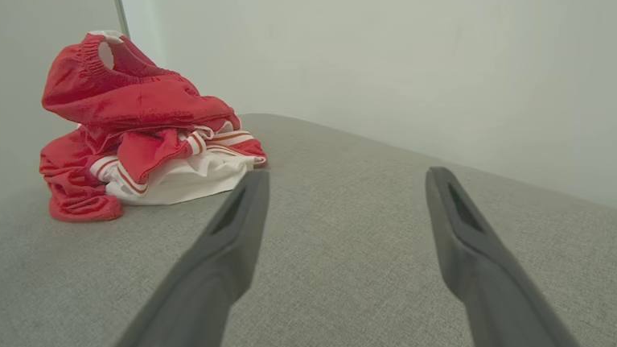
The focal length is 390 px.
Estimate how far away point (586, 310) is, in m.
0.255
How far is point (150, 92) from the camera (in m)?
0.383
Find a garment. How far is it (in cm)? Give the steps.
Location: (129, 140)
Opposite edges: (120, 35), (163, 204)
Size in the image = √((163 − 120)² + (204 − 35)²) = 174 px
Real size ≈ 17.3 cm
Depth = focal length × real size / size in the image = 390 × 17.3 / 174 = 38.8 cm
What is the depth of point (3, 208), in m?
0.417
